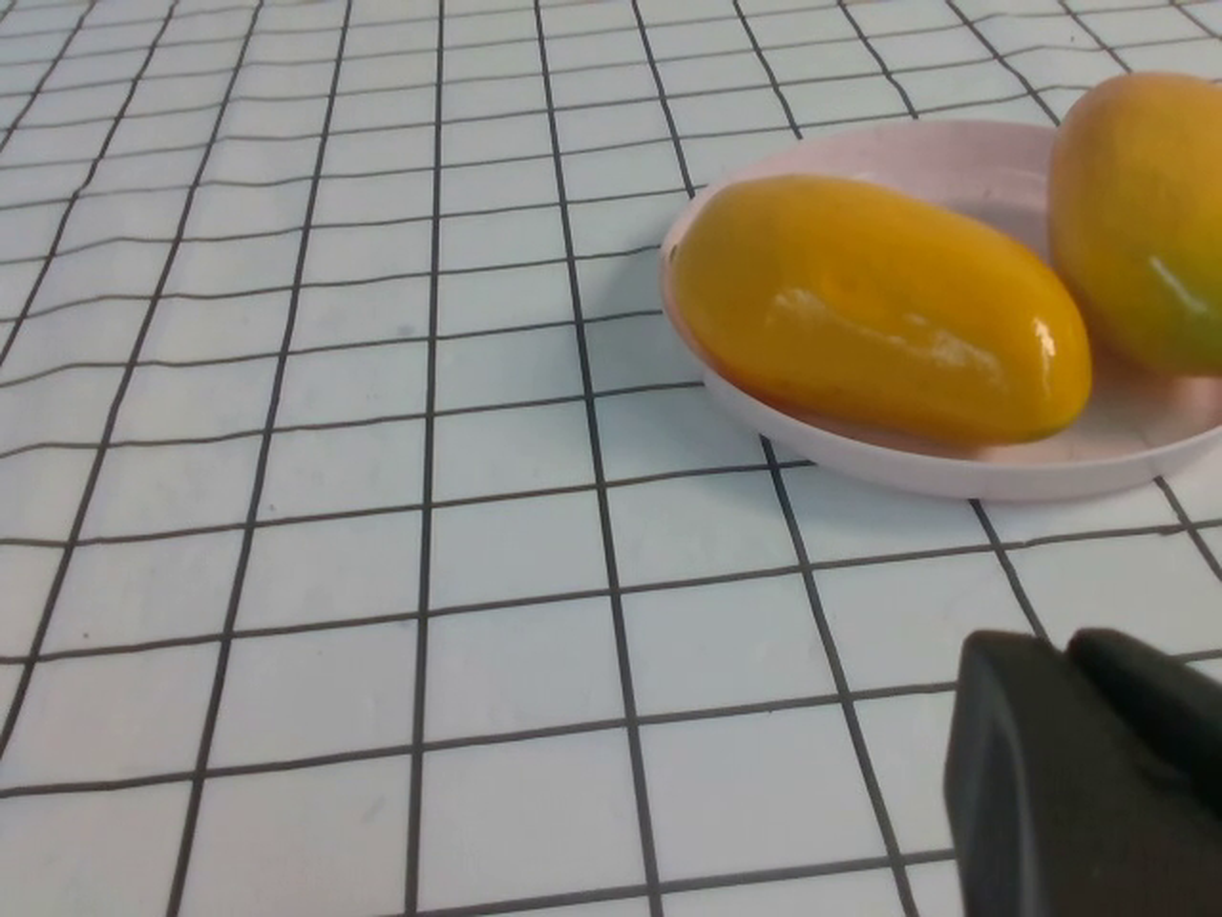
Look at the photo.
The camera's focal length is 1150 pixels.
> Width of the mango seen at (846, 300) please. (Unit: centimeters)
6.3 cm
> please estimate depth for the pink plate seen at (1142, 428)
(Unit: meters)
0.311 m
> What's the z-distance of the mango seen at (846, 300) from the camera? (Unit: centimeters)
29.1 cm
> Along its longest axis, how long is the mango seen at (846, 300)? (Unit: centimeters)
11.5 cm
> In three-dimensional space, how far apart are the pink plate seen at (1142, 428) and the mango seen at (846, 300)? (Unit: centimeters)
9.1 cm
